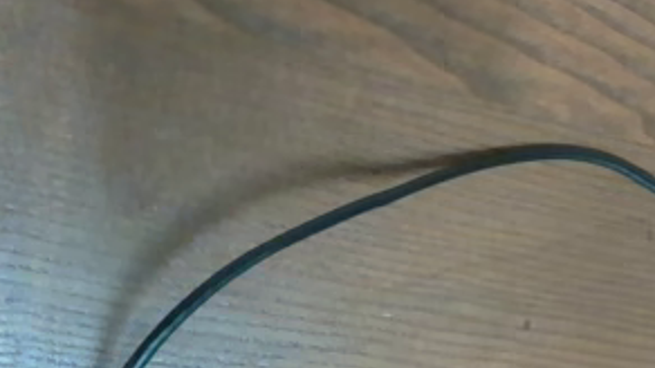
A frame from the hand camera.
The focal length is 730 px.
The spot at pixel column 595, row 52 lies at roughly 11 inches from the camera.
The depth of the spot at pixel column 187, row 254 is 9 inches.
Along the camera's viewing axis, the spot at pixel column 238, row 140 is 9 inches out.
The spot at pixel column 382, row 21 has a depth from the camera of 10 inches.
